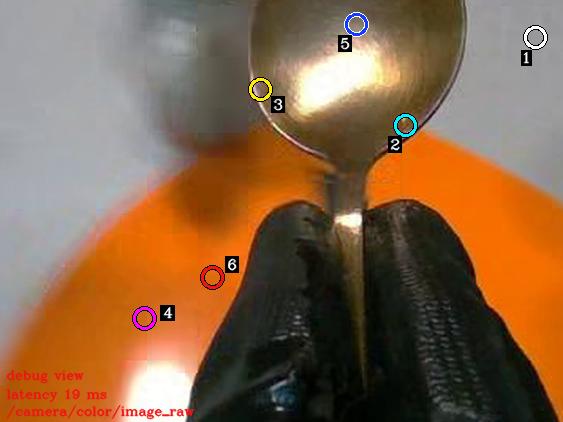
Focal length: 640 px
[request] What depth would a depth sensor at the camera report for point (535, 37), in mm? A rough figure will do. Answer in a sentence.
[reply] I'd estimate 360 millimeters.
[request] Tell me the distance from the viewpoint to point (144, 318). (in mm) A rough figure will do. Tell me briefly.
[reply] Approximately 225 millimeters.
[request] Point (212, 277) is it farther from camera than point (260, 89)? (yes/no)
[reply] yes
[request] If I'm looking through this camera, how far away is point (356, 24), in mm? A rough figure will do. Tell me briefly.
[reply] Around 118 millimeters.
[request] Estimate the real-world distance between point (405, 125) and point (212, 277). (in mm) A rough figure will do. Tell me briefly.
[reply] Somewhere around 135 millimeters.
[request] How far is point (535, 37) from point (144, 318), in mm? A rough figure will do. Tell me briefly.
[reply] ~274 millimeters
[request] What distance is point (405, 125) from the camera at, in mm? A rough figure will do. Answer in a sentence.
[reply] That's 118 millimeters.
